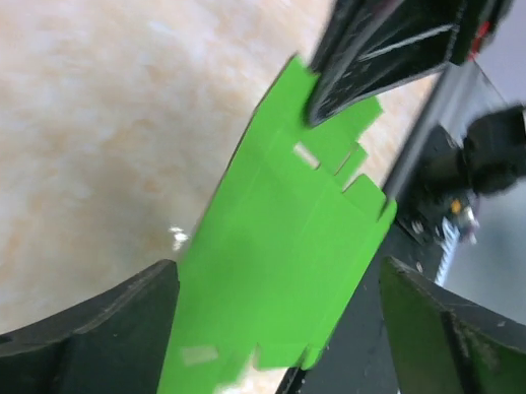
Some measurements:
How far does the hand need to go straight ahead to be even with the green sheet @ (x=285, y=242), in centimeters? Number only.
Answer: 5.2
